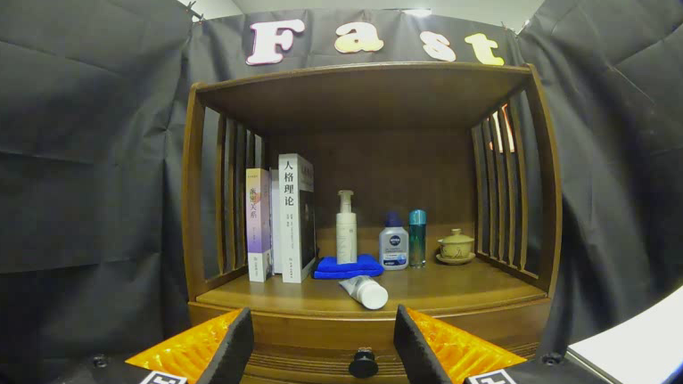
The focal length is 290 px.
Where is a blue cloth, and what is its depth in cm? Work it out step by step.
Position in the image: (332, 271)
Edge pixels: (315, 269), (380, 264)
Span in the image = sqrt((380 - 315)^2 + (269 - 264)^2) = 65 px
Actual span: about 12.5 cm
Distance from the camera = focal length * actual span / span in the image = 290 * 12.5 / 65 = 55.8 cm
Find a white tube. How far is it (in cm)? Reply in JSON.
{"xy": [363, 289], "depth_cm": 36.6}
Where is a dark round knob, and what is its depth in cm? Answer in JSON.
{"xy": [363, 366], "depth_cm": 30.3}
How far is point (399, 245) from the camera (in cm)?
57.9
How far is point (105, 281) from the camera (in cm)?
64.4
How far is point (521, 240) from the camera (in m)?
0.421
